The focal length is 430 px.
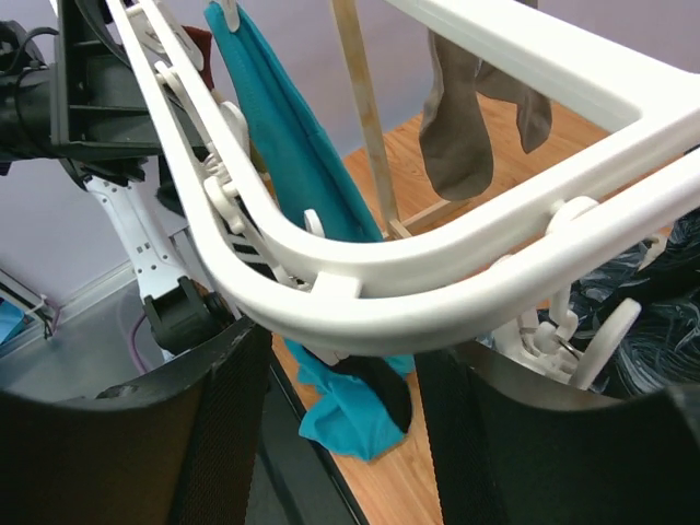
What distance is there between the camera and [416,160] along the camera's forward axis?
30.42 inches

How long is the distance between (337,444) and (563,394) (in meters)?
0.452

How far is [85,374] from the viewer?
0.657 m

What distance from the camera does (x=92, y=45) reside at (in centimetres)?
23.5

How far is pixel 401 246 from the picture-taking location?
0.084 metres

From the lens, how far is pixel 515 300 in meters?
0.078

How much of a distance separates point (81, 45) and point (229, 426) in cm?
24.6

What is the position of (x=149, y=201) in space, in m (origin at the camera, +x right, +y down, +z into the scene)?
(-0.250, -0.075, 0.538)

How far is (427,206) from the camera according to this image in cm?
69.4

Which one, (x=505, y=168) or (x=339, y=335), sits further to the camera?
(x=505, y=168)

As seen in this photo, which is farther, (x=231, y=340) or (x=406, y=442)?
(x=406, y=442)

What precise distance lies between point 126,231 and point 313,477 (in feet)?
1.208

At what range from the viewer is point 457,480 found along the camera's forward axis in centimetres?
8.6

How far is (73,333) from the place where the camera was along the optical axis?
2.365 feet

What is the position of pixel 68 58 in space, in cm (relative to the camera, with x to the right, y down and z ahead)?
(-15.2, -11.1, 22.9)

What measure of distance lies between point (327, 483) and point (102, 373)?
40.8 cm

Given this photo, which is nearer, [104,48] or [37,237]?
[104,48]

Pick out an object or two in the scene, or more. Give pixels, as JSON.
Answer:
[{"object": "teal sock", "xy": [290, 142]}, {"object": "grey-brown sock", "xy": [465, 120]}]
